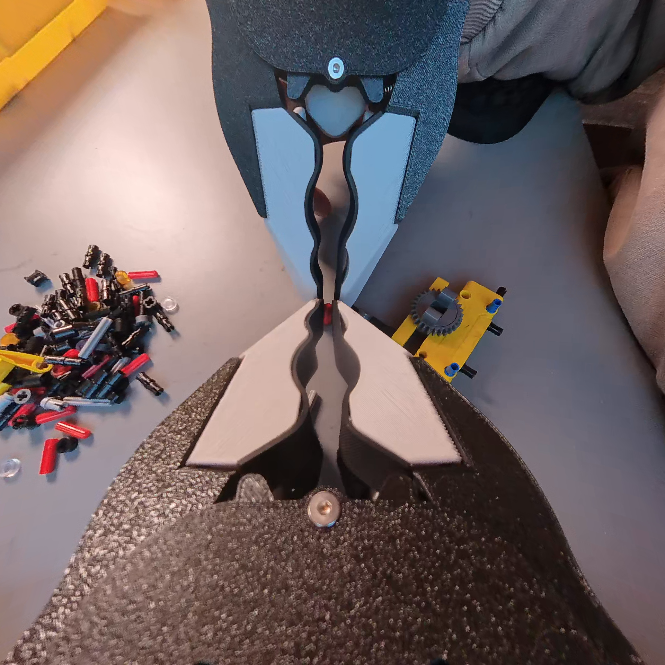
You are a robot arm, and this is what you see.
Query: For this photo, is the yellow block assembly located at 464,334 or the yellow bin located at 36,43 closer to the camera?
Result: yellow block assembly
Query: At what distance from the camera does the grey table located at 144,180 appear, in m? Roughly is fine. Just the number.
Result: 0.20
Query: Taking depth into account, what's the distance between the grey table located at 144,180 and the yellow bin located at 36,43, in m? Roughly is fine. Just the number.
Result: 0.15
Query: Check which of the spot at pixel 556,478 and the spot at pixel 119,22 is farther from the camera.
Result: spot at pixel 119,22
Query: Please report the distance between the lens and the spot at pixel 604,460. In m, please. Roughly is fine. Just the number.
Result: 0.16
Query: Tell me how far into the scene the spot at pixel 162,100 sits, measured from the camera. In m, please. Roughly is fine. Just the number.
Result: 0.23
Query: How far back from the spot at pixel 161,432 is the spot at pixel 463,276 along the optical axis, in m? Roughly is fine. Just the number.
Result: 0.12
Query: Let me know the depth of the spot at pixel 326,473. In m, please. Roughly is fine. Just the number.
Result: 0.15
